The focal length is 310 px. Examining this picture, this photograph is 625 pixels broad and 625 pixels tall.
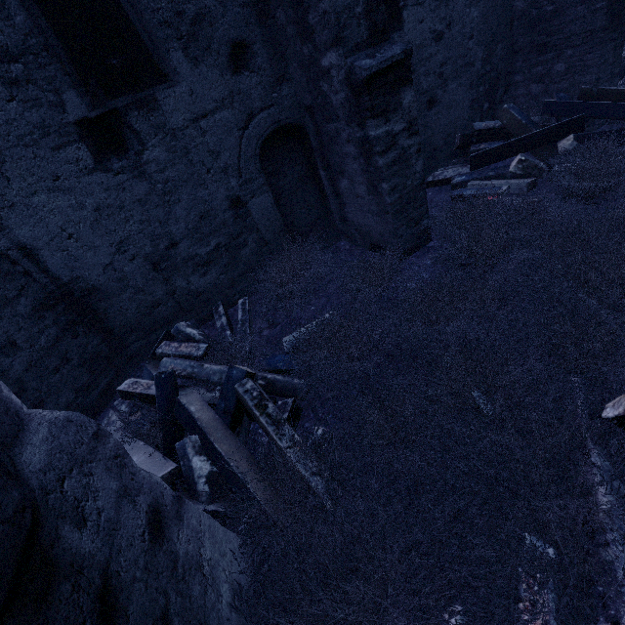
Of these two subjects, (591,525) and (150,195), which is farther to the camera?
(150,195)

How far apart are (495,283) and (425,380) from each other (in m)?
1.17

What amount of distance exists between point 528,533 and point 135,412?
3311 mm

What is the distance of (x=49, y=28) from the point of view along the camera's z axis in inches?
125

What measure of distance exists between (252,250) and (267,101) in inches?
76.8

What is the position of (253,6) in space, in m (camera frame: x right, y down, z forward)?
(-0.68, -3.53, 3.61)

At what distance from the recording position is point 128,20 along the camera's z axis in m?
3.40

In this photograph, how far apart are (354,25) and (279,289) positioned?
291 centimetres

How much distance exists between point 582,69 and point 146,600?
308 inches

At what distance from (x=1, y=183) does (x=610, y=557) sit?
535cm

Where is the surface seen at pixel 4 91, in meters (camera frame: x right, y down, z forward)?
(-2.92, -2.10, 2.96)

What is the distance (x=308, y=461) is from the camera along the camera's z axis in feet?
6.90

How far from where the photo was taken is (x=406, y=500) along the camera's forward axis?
1783 mm

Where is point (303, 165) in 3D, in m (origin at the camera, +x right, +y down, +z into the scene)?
(-0.14, -2.16, 4.60)

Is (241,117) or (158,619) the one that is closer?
(158,619)

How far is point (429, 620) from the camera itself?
1.44 meters

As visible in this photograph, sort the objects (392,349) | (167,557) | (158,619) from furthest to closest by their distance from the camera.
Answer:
(392,349), (167,557), (158,619)

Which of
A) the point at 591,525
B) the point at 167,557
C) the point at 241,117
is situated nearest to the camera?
the point at 167,557

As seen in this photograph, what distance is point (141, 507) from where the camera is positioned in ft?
4.27

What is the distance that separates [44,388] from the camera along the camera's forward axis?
11.4 ft

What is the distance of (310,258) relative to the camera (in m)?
4.57

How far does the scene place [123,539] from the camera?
116 cm

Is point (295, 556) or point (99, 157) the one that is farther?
point (99, 157)
